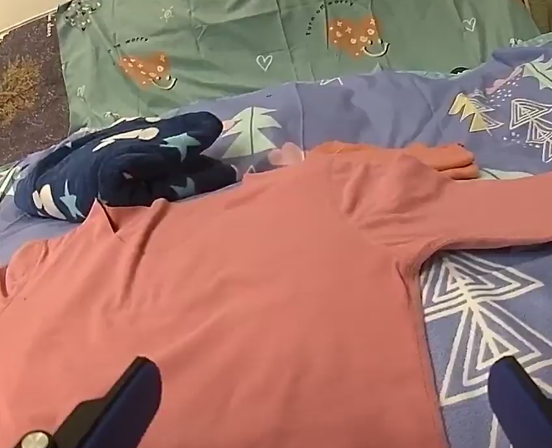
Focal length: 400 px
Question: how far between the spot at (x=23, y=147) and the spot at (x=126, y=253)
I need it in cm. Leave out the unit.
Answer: 98.6

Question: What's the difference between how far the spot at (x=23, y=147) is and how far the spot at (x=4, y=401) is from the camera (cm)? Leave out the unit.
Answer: 81.7

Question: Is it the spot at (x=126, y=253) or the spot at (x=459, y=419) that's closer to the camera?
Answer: spot at (x=459, y=419)

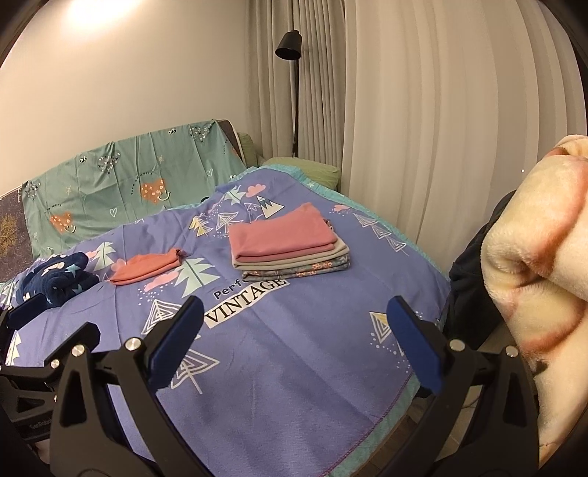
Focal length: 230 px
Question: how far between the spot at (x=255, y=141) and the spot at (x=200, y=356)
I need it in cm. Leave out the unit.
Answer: 155.4

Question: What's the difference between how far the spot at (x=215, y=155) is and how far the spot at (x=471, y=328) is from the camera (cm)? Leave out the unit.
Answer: 88.4

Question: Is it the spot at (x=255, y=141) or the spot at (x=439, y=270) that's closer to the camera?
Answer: spot at (x=439, y=270)

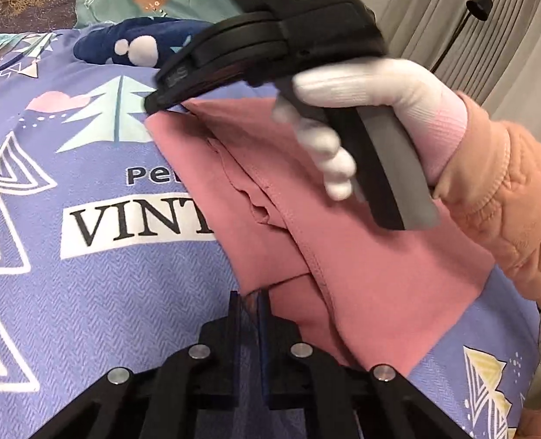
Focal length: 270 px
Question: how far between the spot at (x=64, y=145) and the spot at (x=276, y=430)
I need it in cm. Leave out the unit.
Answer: 22.6

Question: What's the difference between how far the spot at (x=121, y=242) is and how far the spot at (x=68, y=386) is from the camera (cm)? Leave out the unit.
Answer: 5.3

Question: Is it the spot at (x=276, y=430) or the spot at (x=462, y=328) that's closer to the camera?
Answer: spot at (x=276, y=430)

